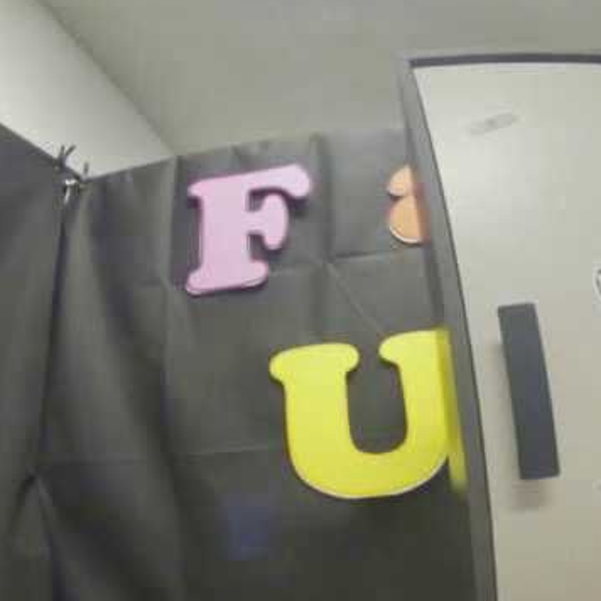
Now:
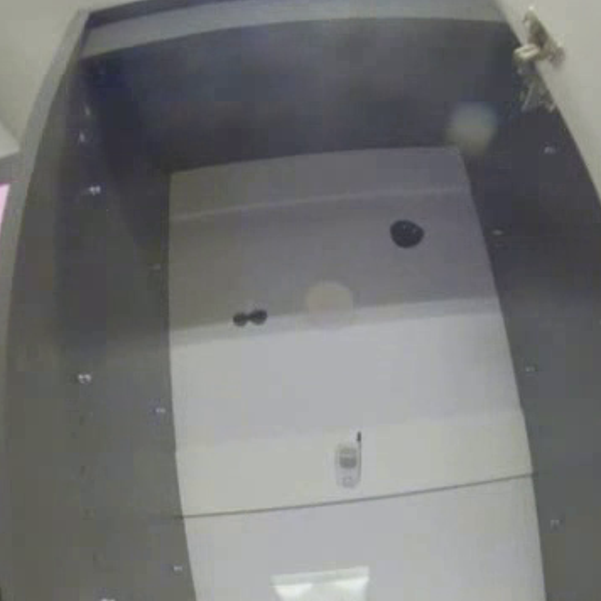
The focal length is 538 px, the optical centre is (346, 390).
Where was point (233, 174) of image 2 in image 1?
hidden
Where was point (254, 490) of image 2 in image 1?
hidden
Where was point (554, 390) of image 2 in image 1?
out of view
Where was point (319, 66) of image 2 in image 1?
hidden
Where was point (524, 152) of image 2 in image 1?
out of view
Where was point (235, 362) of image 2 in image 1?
hidden
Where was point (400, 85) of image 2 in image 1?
out of view
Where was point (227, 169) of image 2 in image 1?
hidden
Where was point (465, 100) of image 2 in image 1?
out of view
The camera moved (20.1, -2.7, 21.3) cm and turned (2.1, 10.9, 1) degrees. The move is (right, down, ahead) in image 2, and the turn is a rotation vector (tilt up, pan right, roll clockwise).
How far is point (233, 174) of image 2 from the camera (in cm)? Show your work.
In image 1: hidden, so can't triangulate
Depth ≈ 64.0 cm
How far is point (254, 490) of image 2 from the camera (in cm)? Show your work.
In image 1: hidden, so can't triangulate
Depth ≈ 54.4 cm
